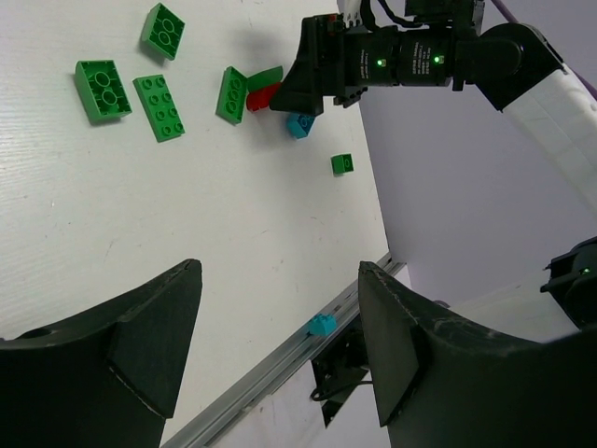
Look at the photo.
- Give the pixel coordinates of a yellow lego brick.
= Not in view
